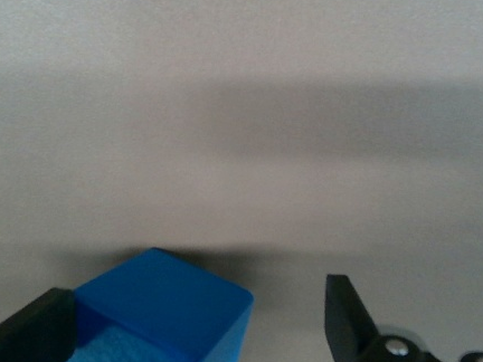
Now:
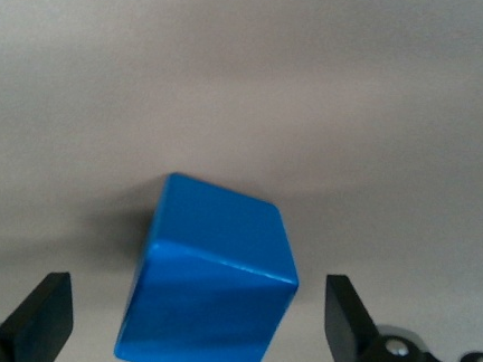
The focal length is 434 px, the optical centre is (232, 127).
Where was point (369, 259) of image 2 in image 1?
out of view
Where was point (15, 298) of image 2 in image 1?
out of view
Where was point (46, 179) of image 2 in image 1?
[55, 243]
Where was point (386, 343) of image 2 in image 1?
on the gripper
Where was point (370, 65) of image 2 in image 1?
[375, 184]
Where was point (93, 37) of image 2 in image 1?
[128, 121]
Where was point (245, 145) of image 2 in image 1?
[249, 240]
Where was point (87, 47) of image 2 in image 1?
[121, 129]
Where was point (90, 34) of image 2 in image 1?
[125, 118]
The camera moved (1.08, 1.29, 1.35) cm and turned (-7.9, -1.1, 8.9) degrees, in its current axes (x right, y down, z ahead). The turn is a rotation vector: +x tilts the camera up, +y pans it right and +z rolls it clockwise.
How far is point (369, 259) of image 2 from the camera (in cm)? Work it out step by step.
Match in image 1: out of view, so can't triangulate
Depth by eye ~ 19.3 cm
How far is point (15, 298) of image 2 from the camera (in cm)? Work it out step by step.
Match in image 1: out of view, so can't triangulate
Depth by eye ~ 19.4 cm
